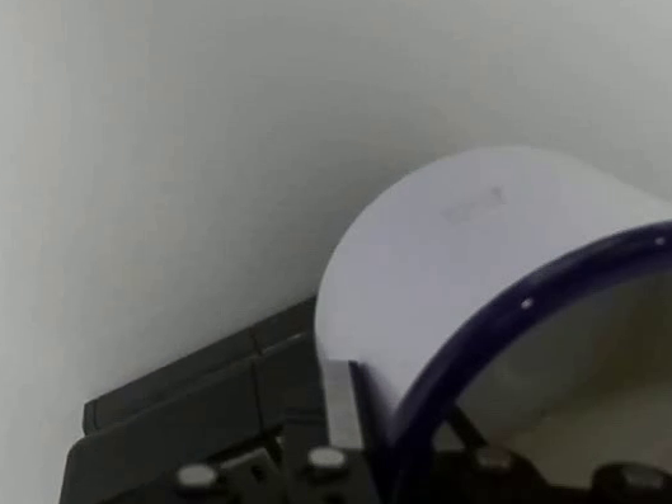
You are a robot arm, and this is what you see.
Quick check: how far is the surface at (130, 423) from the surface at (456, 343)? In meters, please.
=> 0.176 m
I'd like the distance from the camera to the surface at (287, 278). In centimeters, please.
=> 31.2 cm
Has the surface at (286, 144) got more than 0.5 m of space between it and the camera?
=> no
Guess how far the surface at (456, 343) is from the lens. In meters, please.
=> 0.139 m
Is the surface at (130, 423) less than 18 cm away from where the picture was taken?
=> no
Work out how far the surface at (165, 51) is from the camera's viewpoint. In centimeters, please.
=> 27.5 cm
